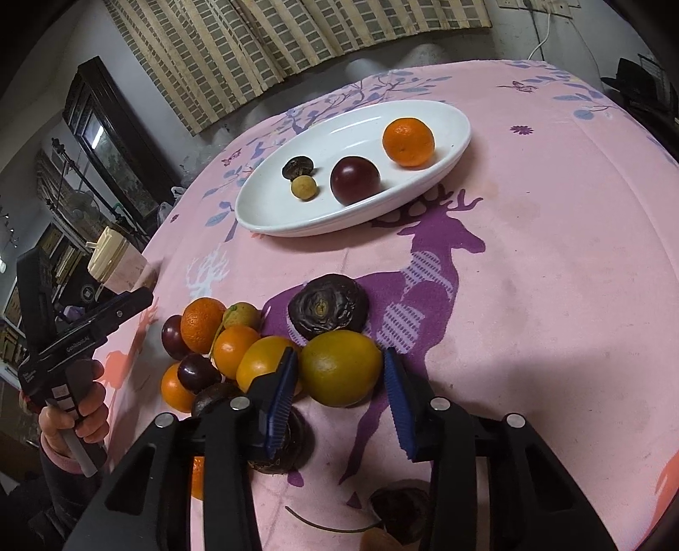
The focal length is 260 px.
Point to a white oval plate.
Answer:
(272,221)

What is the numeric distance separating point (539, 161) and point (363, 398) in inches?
9.00

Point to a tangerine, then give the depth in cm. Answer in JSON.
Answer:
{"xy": [408, 141], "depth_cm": 18.3}

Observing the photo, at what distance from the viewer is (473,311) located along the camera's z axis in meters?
0.12

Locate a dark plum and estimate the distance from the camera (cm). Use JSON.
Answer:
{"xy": [355, 179], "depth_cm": 17.9}

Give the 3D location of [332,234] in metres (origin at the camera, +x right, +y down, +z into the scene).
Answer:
(-0.007, -0.043, 0.206)

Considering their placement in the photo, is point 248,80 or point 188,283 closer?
point 188,283

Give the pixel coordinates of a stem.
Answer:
(332, 530)

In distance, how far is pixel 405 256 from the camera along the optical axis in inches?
6.44

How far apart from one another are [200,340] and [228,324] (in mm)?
26

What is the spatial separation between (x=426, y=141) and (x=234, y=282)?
0.689 ft

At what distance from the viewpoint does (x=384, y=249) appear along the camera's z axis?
17.6 centimetres

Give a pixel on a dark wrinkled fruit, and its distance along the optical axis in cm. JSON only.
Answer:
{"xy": [296, 166], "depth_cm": 25.9}

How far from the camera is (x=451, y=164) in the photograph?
0.526ft

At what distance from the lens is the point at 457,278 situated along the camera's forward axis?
139 millimetres

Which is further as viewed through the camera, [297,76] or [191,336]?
[297,76]

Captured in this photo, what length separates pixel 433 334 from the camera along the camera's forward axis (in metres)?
0.13

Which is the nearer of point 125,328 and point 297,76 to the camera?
point 125,328

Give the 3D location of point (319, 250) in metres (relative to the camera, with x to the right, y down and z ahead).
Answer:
(-0.017, -0.030, 0.201)

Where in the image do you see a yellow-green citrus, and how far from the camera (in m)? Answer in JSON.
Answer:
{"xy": [340, 368], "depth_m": 0.110}

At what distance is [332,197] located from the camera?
23.2 centimetres

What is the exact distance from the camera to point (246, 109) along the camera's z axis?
3.168 ft

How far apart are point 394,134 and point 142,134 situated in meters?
1.75
